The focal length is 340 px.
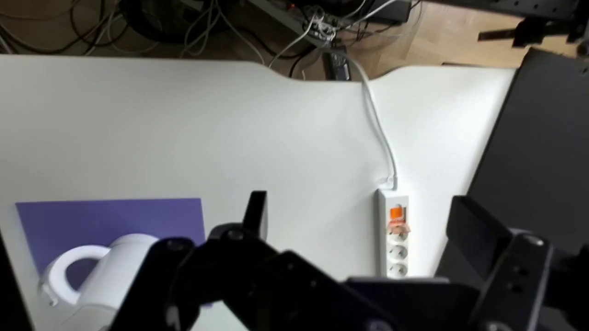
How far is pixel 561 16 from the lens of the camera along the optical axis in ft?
1.641

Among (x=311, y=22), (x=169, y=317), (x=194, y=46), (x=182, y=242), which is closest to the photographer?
(x=169, y=317)

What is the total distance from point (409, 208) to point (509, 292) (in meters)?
0.616

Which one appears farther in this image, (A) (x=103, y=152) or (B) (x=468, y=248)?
(A) (x=103, y=152)

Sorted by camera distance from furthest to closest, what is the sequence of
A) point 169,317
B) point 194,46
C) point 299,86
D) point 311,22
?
point 194,46
point 311,22
point 299,86
point 169,317

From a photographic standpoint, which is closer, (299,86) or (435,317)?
(435,317)

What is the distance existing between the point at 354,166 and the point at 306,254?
211 millimetres

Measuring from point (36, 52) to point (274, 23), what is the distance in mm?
862

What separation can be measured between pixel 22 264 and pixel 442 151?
83.0 cm

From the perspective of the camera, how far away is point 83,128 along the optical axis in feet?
1.857

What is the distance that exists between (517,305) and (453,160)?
0.618 m

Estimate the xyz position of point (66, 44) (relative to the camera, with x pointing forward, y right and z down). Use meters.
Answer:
(1.211, -0.821, -0.442)

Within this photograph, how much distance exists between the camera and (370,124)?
604 mm

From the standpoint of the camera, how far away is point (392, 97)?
23.24 inches

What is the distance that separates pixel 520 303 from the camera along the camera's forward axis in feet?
0.258

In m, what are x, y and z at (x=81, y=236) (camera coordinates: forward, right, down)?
(0.633, -0.402, 0.130)

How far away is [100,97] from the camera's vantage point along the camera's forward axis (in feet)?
1.810

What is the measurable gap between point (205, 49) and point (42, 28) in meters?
0.564

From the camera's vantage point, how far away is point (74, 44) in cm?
121.4

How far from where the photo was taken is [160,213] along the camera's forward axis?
0.627m

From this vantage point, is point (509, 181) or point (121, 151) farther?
point (509, 181)

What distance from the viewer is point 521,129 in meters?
0.630

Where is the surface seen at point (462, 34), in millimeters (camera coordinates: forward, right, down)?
(1327, 654, -522)
